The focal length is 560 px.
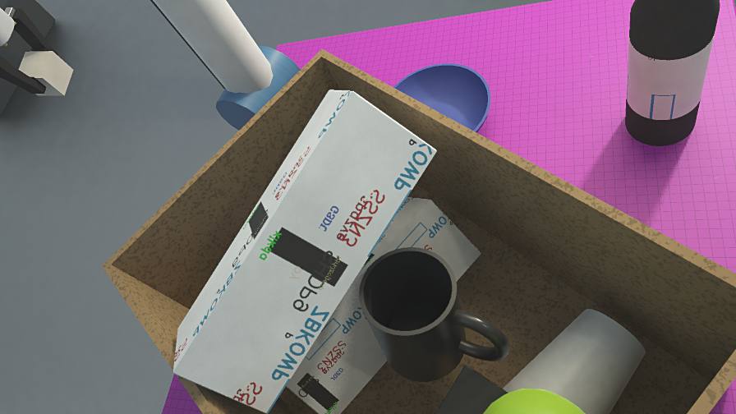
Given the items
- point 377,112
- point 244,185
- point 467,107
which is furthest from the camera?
point 467,107

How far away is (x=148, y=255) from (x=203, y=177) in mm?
82

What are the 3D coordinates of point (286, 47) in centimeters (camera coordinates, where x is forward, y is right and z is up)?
(78.8, -11.5, 22.5)

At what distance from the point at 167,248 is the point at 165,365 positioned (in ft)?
4.014

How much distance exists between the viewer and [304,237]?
1.163ft

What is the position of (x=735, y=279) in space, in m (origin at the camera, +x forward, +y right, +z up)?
(0.288, 0.189, -0.037)

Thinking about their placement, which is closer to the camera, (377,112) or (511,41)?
(377,112)

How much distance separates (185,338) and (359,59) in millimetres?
460

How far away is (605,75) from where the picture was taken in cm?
58.0

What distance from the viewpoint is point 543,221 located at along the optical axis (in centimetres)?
40.9

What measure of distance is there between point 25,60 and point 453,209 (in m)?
0.660

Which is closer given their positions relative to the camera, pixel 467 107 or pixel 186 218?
pixel 186 218

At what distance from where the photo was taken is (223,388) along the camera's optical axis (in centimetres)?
36.1

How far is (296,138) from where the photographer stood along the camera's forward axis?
0.517m

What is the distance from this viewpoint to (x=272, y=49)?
551 mm

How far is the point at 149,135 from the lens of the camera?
82.86 inches

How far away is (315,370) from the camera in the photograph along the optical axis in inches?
17.48

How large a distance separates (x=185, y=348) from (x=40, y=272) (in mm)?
1887

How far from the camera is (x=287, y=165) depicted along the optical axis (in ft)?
1.281

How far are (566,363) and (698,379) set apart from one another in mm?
111

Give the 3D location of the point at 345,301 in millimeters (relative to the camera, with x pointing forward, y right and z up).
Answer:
(448, -18, -76)

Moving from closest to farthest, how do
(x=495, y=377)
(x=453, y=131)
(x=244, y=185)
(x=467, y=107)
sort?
(x=453, y=131)
(x=495, y=377)
(x=244, y=185)
(x=467, y=107)
